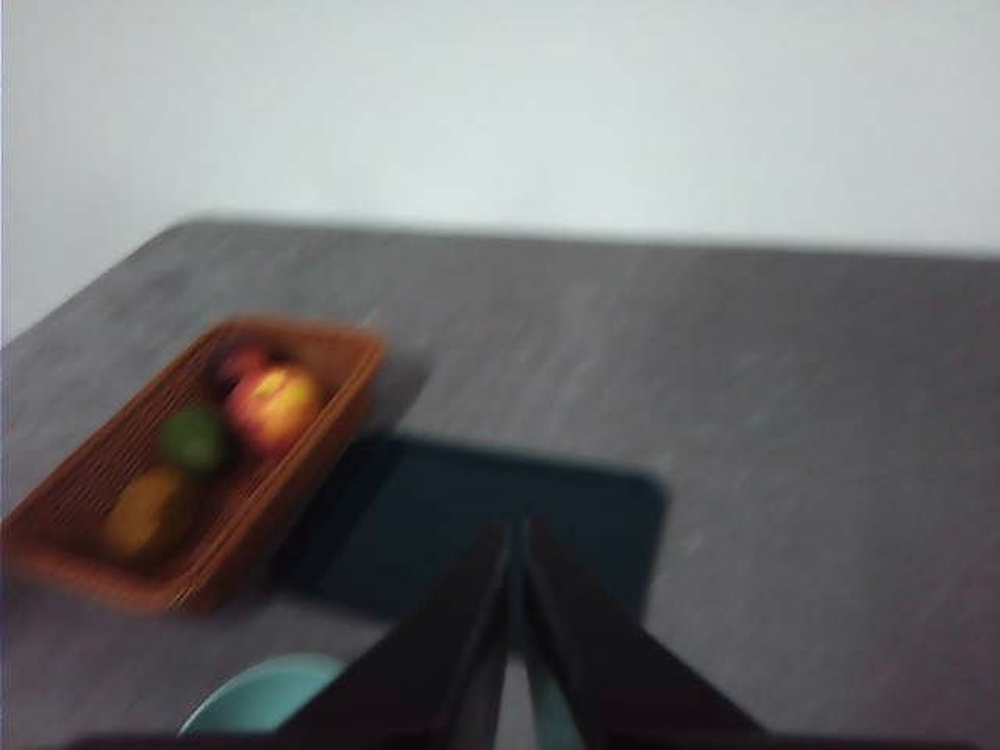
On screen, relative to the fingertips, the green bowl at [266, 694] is lower.
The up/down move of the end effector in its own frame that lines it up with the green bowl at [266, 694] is 24.2 cm down.
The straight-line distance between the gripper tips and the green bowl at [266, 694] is 34.6 cm.
